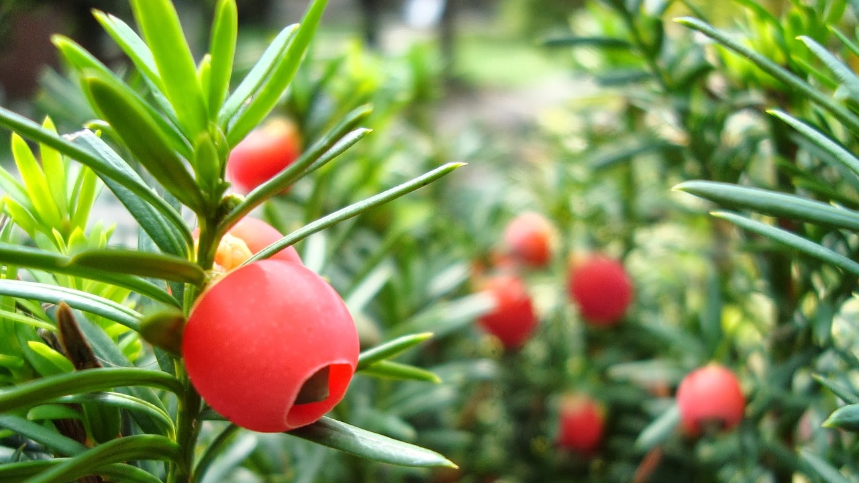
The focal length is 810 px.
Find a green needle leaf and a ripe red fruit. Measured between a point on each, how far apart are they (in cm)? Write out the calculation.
Green needle leaf: pixel (354, 210), depth ≈ 4.7 cm
Ripe red fruit: pixel (270, 345), depth ≈ 4.6 cm
Offset in the image plane ≈ 0.9 cm
Depth offset = 4.7 − 4.6 = 0.1 cm
Distance = √(offset in the image plane² + depth offset²) = √(0.9² + 0.1²) = 0.9 cm
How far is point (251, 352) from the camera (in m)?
0.046
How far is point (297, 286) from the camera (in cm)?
4.8
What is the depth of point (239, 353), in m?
0.047
